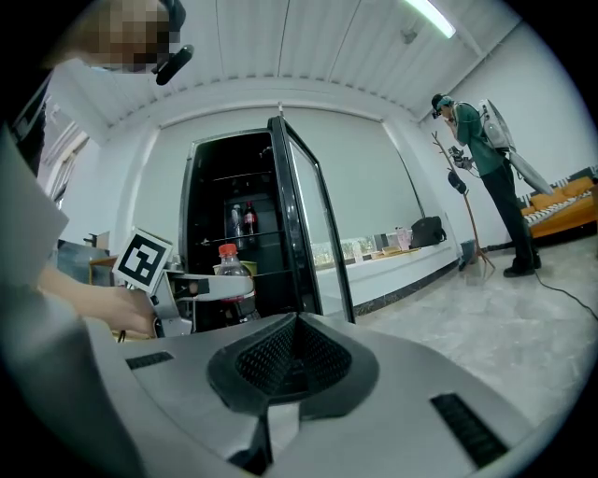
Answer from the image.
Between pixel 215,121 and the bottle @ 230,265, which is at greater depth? Pixel 215,121
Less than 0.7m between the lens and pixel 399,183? No
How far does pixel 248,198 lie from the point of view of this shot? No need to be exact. 0.74m
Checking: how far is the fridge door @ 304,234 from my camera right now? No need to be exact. 0.36m
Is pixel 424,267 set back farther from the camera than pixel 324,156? No
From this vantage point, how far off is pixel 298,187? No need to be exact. 0.39m
